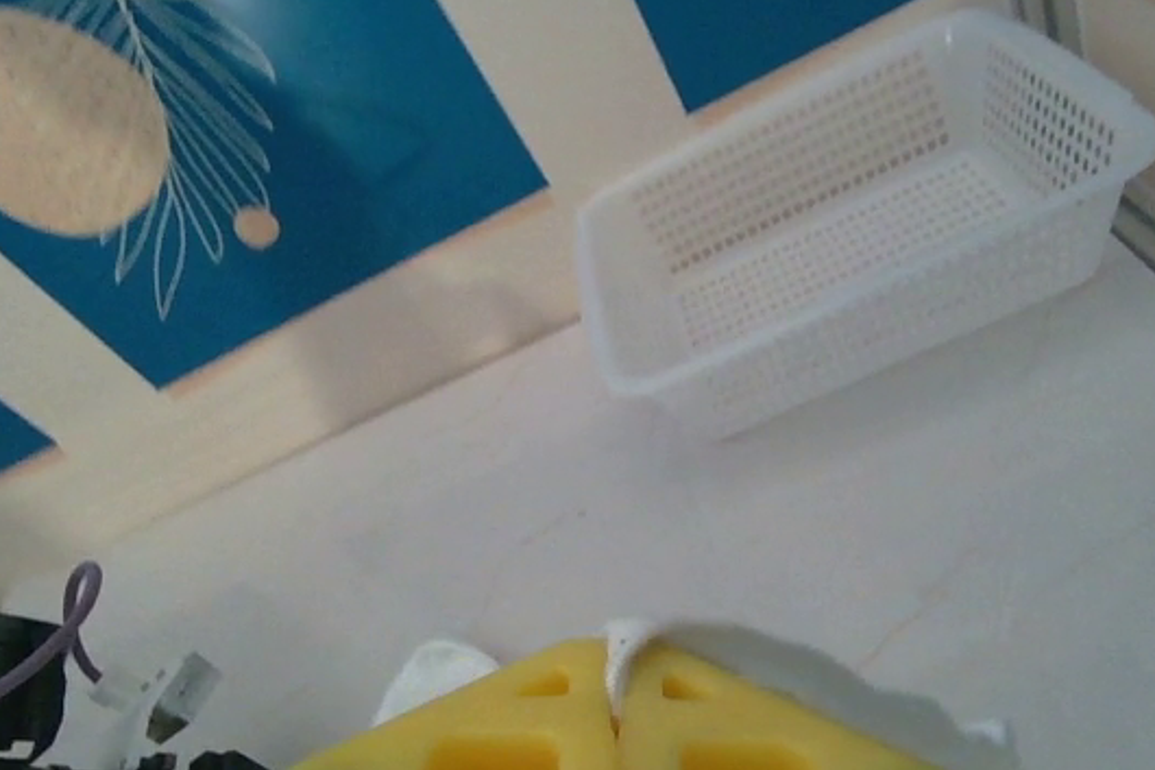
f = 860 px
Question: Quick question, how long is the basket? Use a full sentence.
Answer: The maximum extent of the basket is roughly 34.8 cm.

